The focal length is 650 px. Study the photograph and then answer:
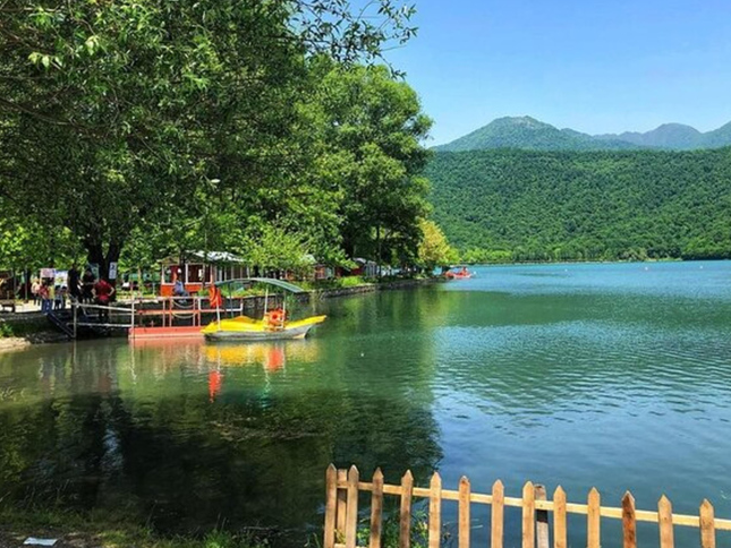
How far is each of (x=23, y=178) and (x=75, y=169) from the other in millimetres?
1460

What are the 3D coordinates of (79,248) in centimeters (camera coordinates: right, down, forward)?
(-1435, -128, 3306)

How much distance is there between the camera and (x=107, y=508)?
31.7 feet

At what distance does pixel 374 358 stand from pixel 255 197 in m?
12.3

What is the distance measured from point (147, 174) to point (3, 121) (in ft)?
12.1

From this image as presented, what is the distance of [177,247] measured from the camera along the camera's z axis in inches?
1565

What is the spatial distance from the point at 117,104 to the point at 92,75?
1.76 metres

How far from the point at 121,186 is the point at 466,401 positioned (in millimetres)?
10312

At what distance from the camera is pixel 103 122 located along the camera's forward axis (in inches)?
323

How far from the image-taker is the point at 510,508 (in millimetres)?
10064

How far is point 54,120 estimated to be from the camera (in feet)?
26.7

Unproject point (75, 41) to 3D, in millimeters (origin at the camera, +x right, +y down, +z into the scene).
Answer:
(-2463, -1979, 5597)

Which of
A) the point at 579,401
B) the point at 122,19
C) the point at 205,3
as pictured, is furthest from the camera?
the point at 579,401

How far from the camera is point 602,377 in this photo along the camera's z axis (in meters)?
20.8

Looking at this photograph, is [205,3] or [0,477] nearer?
[205,3]

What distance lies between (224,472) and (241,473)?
31 cm

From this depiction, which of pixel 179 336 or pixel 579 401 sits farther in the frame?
pixel 179 336

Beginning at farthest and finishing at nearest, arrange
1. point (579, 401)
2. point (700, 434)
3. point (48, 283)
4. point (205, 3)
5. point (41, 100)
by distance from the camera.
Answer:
point (48, 283)
point (579, 401)
point (700, 434)
point (41, 100)
point (205, 3)

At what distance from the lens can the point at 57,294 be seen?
39.6 meters

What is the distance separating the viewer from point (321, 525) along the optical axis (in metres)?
8.95

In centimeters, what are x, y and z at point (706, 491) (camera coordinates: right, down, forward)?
(559, 358, 1044)

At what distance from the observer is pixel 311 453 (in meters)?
12.4
